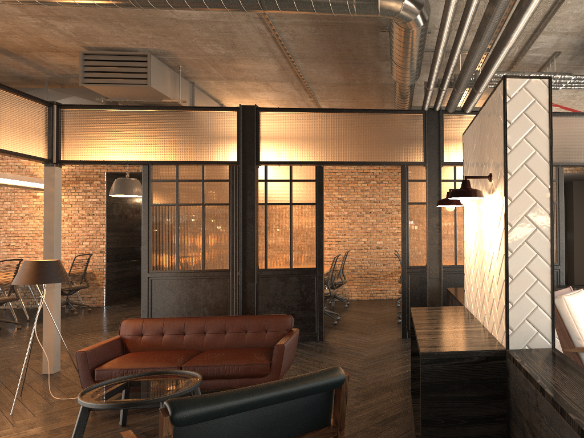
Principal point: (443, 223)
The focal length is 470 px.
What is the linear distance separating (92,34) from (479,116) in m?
3.56

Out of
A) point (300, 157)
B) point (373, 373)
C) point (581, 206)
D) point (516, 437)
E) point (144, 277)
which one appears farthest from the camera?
point (581, 206)

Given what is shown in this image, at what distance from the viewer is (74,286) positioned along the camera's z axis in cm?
843

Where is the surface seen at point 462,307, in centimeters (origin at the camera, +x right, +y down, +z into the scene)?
(15, 61, 346)

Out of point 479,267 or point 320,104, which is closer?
point 479,267

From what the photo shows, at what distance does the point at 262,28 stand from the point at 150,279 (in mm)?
3695

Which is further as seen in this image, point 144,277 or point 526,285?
point 144,277

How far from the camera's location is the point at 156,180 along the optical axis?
593cm

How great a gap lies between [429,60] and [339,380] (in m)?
3.57

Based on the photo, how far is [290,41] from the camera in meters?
4.24

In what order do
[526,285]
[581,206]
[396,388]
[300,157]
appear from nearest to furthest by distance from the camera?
[526,285] → [396,388] → [300,157] → [581,206]

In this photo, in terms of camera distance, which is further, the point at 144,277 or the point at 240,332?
the point at 144,277

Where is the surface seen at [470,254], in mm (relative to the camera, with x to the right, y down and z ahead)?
(192, 208, 3263)

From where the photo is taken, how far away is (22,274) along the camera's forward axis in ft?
12.6

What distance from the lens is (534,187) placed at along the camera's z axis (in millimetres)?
2241

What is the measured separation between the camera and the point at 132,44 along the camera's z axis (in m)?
4.26

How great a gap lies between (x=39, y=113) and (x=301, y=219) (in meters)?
2.79

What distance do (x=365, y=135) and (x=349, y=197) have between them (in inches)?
190

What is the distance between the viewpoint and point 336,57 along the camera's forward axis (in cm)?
465

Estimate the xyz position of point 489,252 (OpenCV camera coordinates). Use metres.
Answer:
(0.26, 0.16, 2.60)

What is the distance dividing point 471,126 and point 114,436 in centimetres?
323

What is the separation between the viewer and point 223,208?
237 inches

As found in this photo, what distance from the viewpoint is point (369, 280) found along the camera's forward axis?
32.4 ft
